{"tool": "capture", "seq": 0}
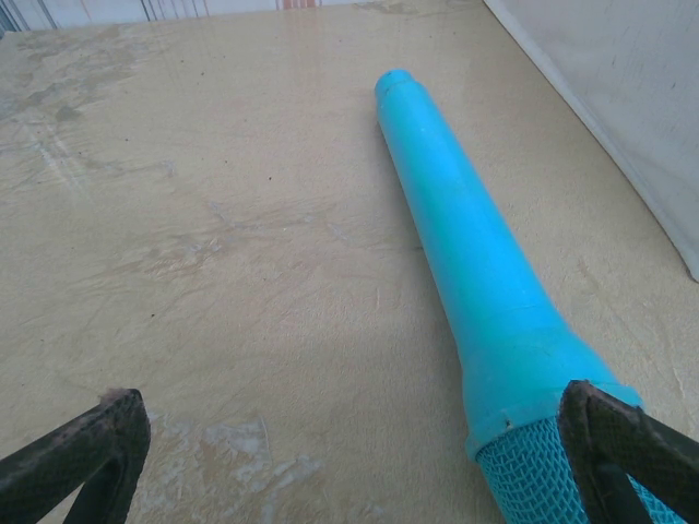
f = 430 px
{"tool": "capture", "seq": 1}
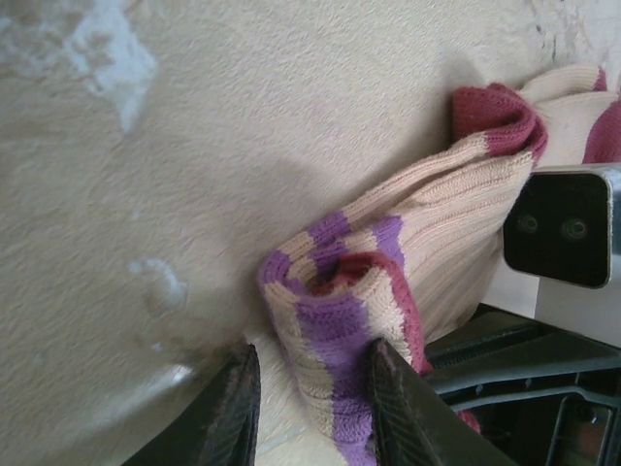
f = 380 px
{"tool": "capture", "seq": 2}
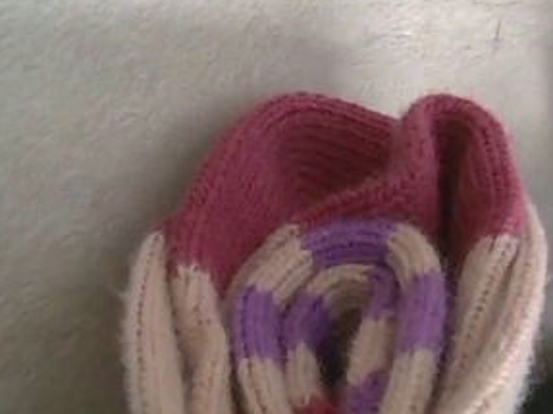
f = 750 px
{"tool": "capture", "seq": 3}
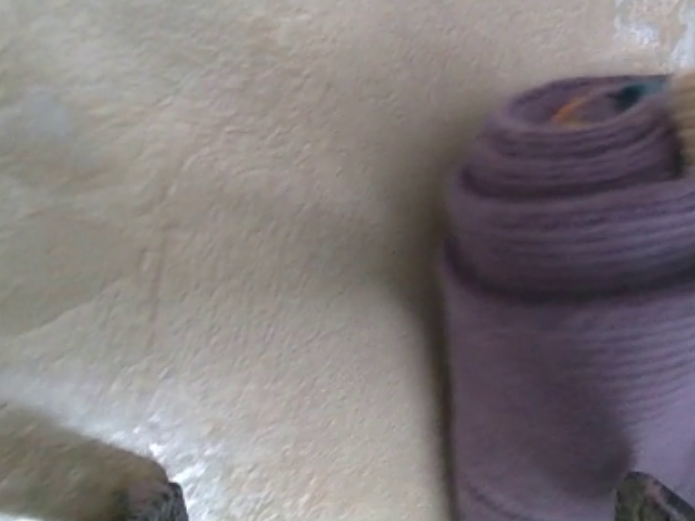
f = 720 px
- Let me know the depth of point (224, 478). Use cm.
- 10.2 cm or so.
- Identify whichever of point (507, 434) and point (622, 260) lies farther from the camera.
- Point (507, 434) is further away.
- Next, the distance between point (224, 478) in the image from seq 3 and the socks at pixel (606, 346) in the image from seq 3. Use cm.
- roughly 5.6 cm
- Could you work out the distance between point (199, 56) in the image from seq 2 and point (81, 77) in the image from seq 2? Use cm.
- They're about 1.8 cm apart.
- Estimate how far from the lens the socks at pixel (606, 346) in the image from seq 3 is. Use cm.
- Looks like 9.0 cm.
